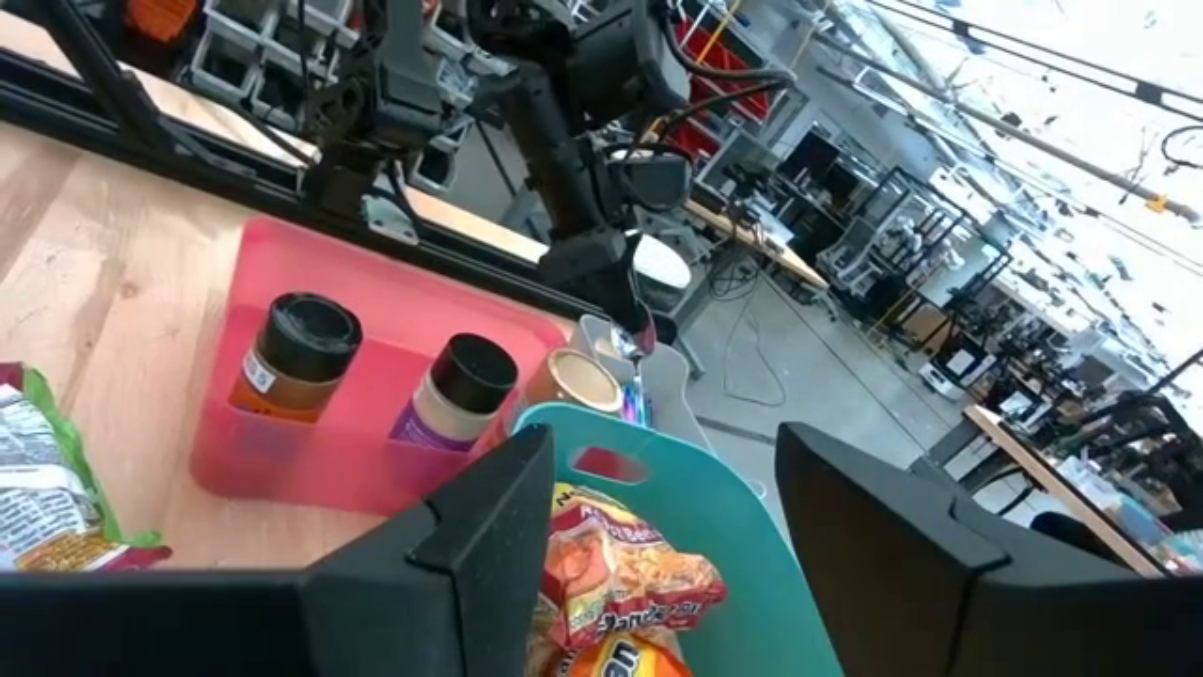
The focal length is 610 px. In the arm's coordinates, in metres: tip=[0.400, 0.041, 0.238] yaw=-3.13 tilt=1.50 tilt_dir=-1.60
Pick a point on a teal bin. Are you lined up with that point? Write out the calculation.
Teal bin: pixel (758, 638)
Spot straight below the gripper: below the image
Offset right in the image ≈ 0.190 m
Offset up in the image ≈ 0.153 m
Image right, in the arm's axes = (cos(yaw), sin(yaw)) = (cos(-3.13), sin(-3.13)) = (-1.000, -0.012)
Image up, in the arm's axes = (-sin(yaw), cos(yaw)) = (0.012, -1.000)
Move = offset right × image right + offset up × image up = 0.190 × (-1.000, -0.012) + 0.153 × (0.012, -1.000) = (-0.188, -0.155) m
New position = tip + move = (0.400, 0.041) + (-0.188, -0.155) = (0.212, -0.114) m
Distance to move = √((-0.188)² + (-0.155)²) = 0.244 m
Lined up (within 0.02 m)? 0.244 ≥ 0.02, so no
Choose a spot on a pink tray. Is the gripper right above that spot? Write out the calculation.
Pink tray: pixel (328, 463)
Spot straight below the gripper: below the image
Offset right in the image ≈ -0.069 m
Offset up in the image ≈ 0.173 m
Image right, in the arm's axes = (cos(yaw), sin(yaw)) = (cos(-3.13), sin(-3.13)) = (-1.000, -0.012)
Image up, in the arm's axes = (-sin(yaw), cos(yaw)) = (0.012, -1.000)
Move = offset right × image right + offset up × image up = -0.069 × (-1.000, -0.012) + 0.173 × (0.012, -1.000) = (0.071, -0.172) m
New position = tip + move = (0.400, 0.041) + (0.071, -0.172) = (0.471, -0.131) m
Distance to move = √(0.071² + (-0.172)²) = 0.186 m
Lined up (within 0.02 m)? 0.186 ≥ 0.02, so no
